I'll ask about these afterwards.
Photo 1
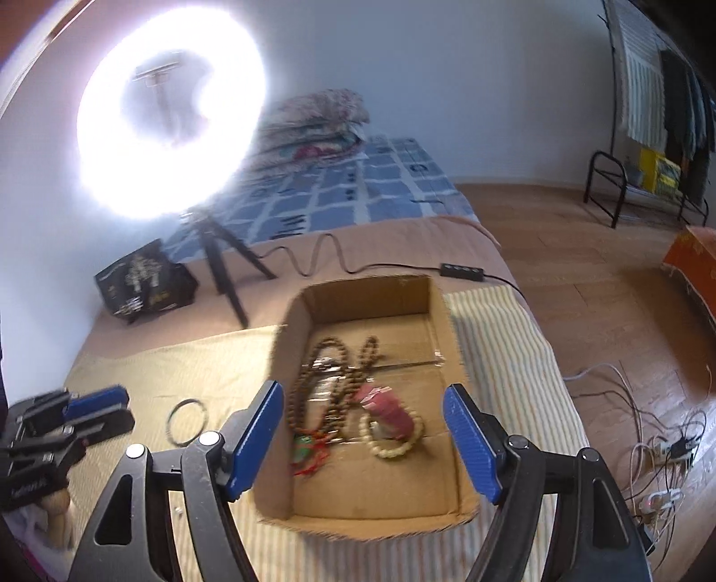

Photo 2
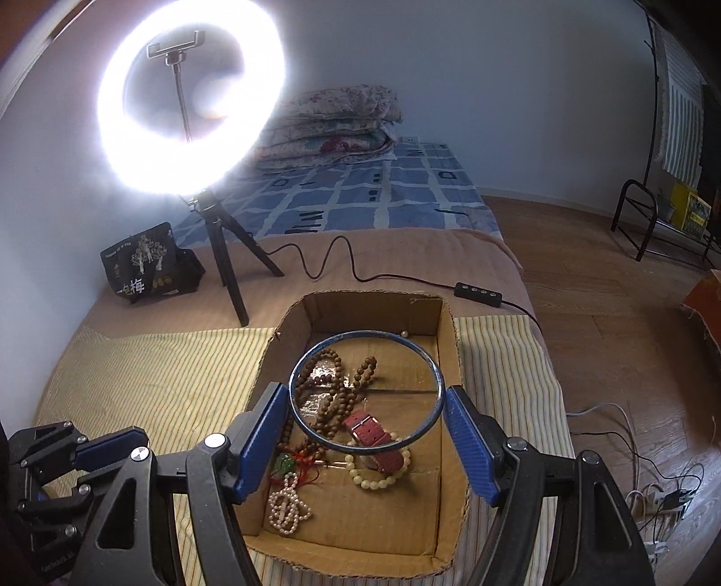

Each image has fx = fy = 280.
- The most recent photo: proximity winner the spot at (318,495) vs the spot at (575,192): The spot at (318,495).
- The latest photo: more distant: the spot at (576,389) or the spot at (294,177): The spot at (294,177).
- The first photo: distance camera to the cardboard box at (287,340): 29.3 centimetres.
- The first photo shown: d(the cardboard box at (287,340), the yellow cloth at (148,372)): 28.9 centimetres.
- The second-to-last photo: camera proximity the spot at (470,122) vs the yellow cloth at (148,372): The yellow cloth at (148,372).
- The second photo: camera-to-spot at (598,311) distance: 72.1 centimetres.
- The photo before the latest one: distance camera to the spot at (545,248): 93.1 centimetres.
